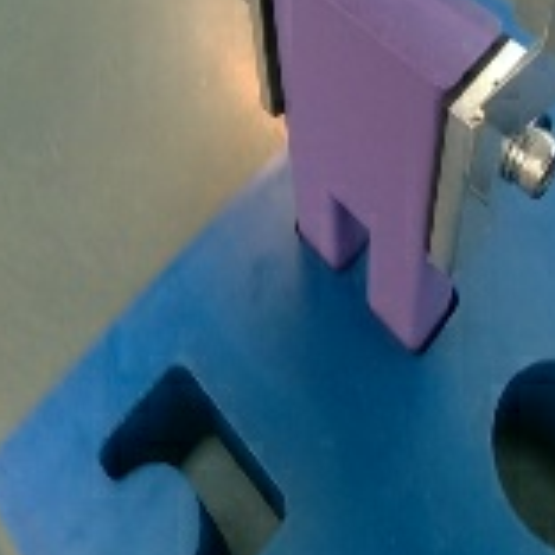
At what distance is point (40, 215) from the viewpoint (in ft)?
0.886

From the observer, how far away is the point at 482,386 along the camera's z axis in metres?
0.162

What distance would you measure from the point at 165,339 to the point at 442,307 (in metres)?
0.087

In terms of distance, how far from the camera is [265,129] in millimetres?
276

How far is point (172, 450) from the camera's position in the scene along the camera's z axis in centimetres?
20.3

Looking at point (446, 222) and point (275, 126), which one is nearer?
point (446, 222)

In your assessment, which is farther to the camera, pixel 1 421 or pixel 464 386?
pixel 1 421

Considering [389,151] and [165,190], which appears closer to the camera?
[389,151]

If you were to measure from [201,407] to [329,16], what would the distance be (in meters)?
0.117

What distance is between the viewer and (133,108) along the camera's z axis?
291mm

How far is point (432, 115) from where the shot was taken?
0.106m

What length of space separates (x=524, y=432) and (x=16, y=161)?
0.822ft

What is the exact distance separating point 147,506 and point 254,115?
0.165 metres

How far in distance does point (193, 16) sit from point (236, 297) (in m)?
0.177

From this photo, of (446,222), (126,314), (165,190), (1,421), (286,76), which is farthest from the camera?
(165,190)

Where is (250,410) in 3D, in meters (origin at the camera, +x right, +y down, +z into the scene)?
(-0.008, 0.030, 0.168)

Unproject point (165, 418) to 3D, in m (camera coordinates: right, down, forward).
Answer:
(-0.037, 0.035, 0.189)

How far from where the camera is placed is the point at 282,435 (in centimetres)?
16.3

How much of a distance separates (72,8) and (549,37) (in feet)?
0.980

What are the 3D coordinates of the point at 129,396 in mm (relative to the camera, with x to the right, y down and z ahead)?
(-44, 27, 174)

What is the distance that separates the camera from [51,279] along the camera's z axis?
0.255m

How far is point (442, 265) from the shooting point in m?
0.128

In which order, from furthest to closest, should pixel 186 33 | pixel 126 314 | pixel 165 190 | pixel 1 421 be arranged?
pixel 186 33 → pixel 165 190 → pixel 1 421 → pixel 126 314
